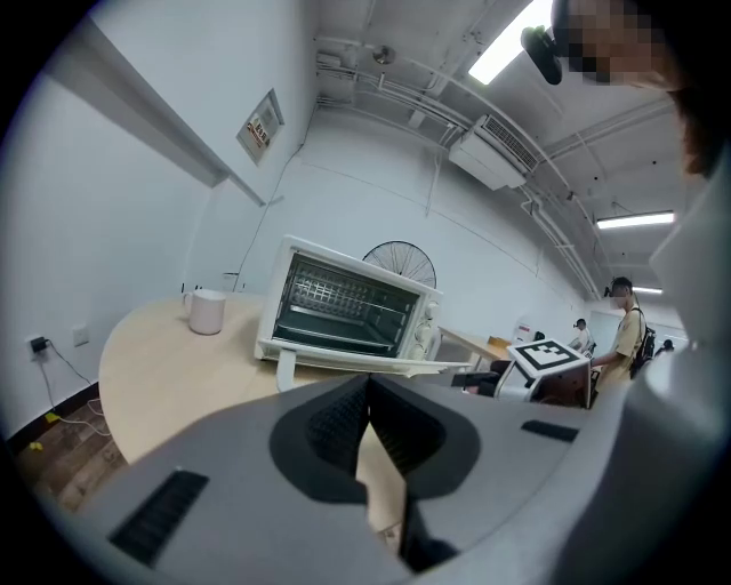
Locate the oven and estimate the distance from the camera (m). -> <342, 307>, 0.61 metres
